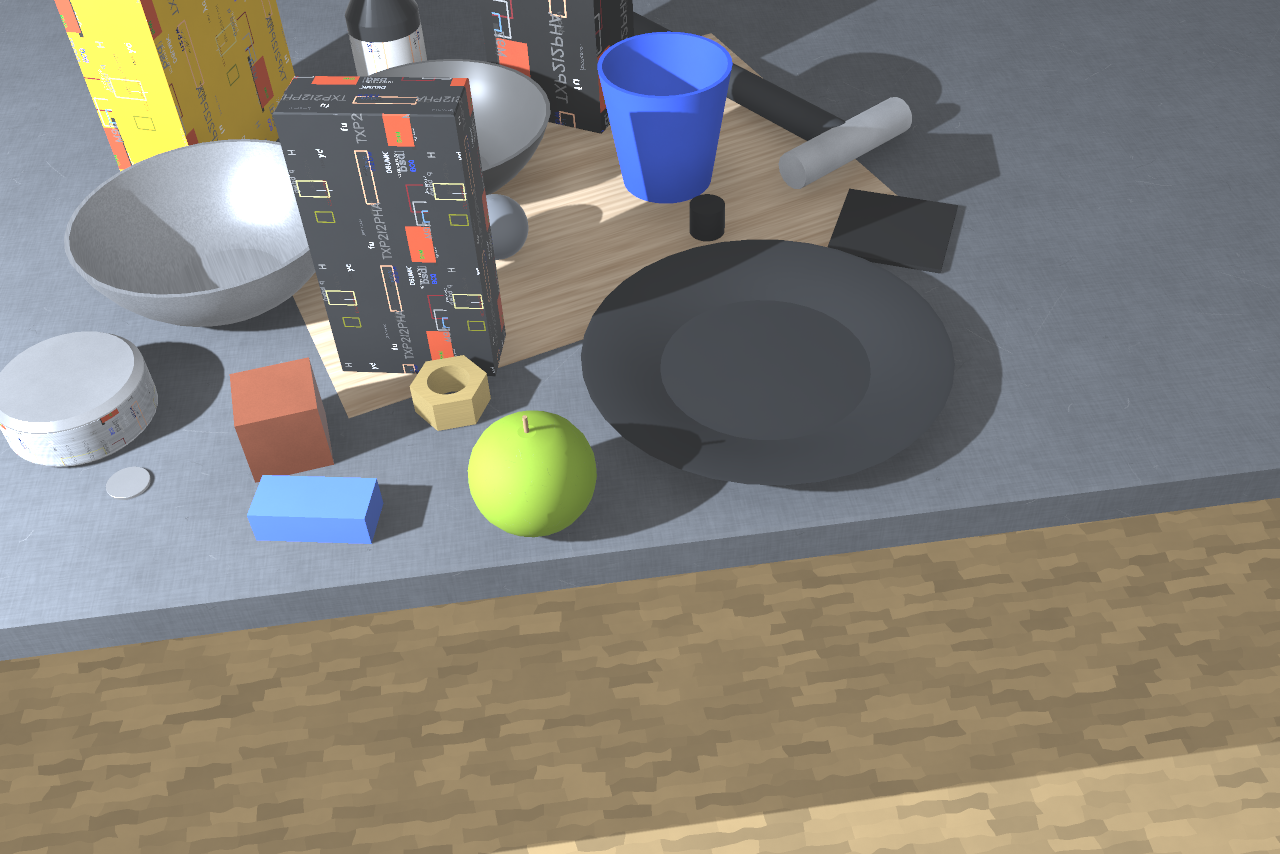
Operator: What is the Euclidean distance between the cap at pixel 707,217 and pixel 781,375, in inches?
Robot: 5.7 inches
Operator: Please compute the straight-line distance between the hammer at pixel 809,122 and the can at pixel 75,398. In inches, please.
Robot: 20.6 inches
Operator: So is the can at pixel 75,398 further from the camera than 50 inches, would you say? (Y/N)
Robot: N
